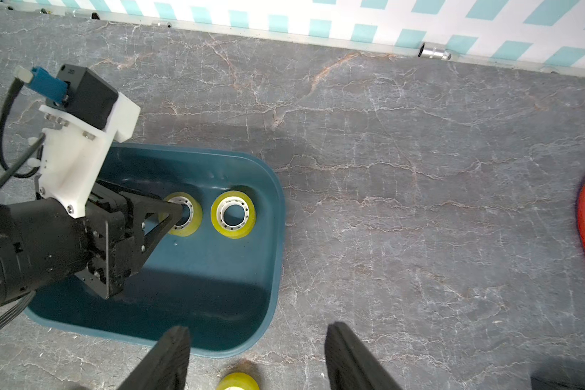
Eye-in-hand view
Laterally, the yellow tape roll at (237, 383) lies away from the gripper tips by 2.0 cm to the left.
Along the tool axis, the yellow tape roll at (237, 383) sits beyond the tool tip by 7.4 cm.
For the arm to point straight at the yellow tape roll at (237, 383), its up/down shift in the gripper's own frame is 15.5 cm down.
